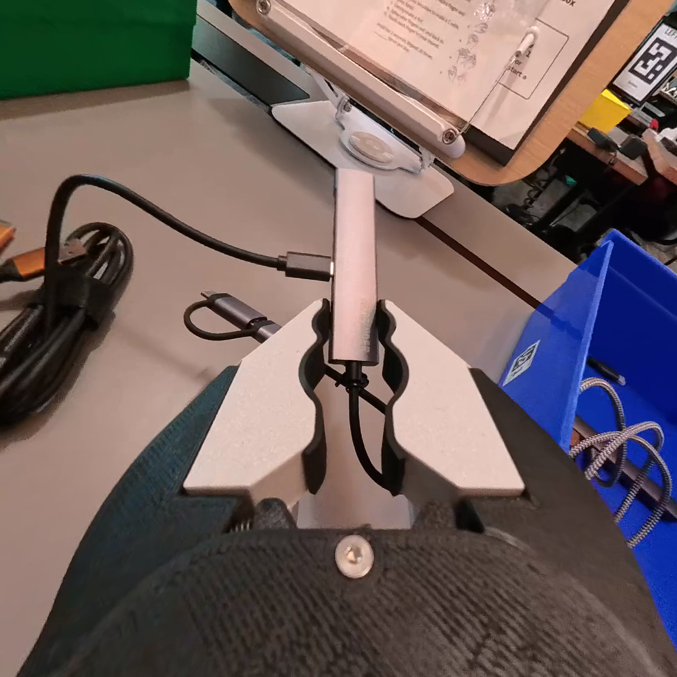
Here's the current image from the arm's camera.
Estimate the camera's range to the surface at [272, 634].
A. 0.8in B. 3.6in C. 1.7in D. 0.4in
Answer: C.
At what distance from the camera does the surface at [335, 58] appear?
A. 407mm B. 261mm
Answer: B.
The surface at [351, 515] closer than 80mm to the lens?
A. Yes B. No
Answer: B.
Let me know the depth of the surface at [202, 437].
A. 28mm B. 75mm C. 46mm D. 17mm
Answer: B.
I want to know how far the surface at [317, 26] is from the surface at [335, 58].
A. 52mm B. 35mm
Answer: B.
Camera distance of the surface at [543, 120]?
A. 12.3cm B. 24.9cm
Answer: B.
